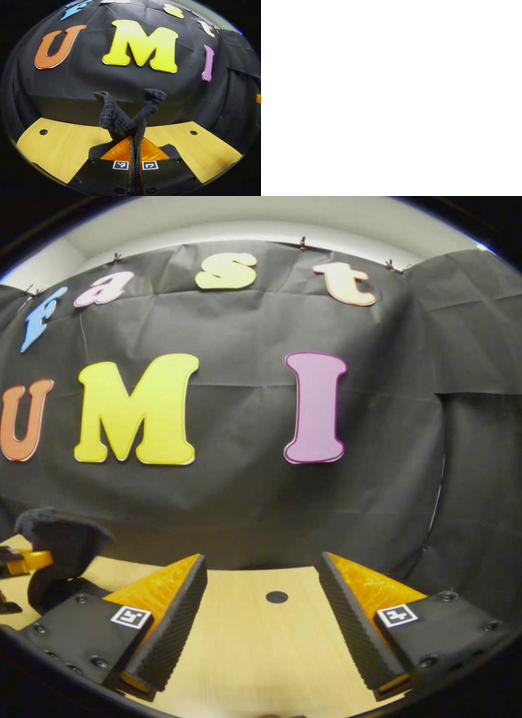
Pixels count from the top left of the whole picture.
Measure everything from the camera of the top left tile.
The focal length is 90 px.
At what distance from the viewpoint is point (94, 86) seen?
0.34 meters

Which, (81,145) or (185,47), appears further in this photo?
(185,47)

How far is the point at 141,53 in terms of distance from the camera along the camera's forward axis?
0.34m

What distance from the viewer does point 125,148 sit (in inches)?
3.77

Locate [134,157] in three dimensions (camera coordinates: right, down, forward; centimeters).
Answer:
(0.3, 7.4, 7.8)

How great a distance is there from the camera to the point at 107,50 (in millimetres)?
310

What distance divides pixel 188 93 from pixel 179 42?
32.9cm

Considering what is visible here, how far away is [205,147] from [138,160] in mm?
476

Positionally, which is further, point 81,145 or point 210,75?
point 210,75

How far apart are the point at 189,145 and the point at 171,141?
0.10 metres

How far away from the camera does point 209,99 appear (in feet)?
1.59

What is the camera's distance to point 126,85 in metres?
0.36

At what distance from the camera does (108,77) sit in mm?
341

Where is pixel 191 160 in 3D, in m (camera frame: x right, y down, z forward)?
(0.241, 0.286, 0.213)

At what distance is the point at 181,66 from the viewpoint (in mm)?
376

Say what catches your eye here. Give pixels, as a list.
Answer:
- wooden table [64,146]
- dark jeans [123,115]

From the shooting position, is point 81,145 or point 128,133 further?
point 81,145

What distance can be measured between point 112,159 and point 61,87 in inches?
15.59
